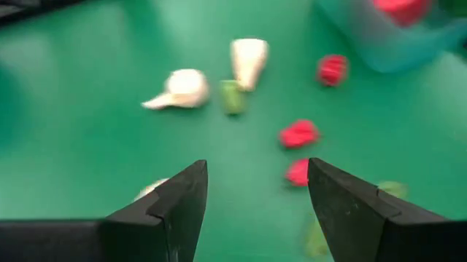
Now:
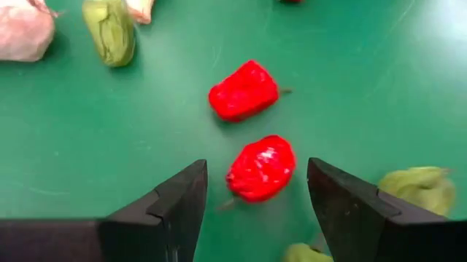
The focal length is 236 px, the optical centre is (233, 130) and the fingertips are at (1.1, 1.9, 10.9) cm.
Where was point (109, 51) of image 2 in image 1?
[232, 107]
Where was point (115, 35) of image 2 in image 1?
[237, 99]
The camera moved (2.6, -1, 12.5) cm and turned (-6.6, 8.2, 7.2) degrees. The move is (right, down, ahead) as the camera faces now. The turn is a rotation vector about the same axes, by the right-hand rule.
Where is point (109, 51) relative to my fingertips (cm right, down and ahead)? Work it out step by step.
In image 1: (232, 107)
Lens distortion: small
With the camera's turn undone = (232, 107) rotated by (6.6, -8.2, -7.2) degrees = (193, 81)
Shift in x = 193 - 109 = 84 px
Pixels from centre = 193 - 233 = -40 px
Depth = (focal length * move right - pixels from centre * move ahead) / shift = (236 * 2.6 - (-40) * 12.5) / 84 = (613.6 - (-500)) / 84 = 1113.6 / 84 = 13.3 cm
Right of the camera = (x - centre x) * depth / focal length = (109 - 233) * 13.3 / 236 = -7.0 cm
Down from the camera = (y - centre y) * depth / focal length = (51 - 130) * 13.3 / 236 = -4.5 cm
From the fingertips = (right, down, depth) - fingertips = (-7.0, -4.5, 13.3) - (1.1, 1.9, 10.9) = (-8.1, -6.4, 2.4) cm
Would closing now pinch that exact spot? no
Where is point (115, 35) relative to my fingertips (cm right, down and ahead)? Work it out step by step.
In image 1: (237, 99)
Lens distortion: small
With the camera's turn undone = (237, 99) rotated by (6.6, -8.2, -7.2) degrees = (197, 72)
Shift in x = 197 - 115 = 82 px
Pixels from centre = 197 - 233 = -36 px
Depth = (focal length * move right - pixels from centre * move ahead) / shift = (236 * 2.6 - (-36) * 12.5) / 82 = (613.6 - (-450)) / 82 = 1063.6 / 82 = 13.0 cm
Right of the camera = (x - centre x) * depth / focal length = (115 - 233) * 13.0 / 236 = -6.5 cm
Down from the camera = (y - centre y) * depth / focal length = (35 - 130) * 13.0 / 236 = -5.2 cm
From the fingertips = (right, down, depth) - fingertips = (-6.5, -5.2, 13.0) - (1.1, 1.9, 10.9) = (-7.6, -7.1, 2.1) cm
Would closing now pinch that exact spot? no
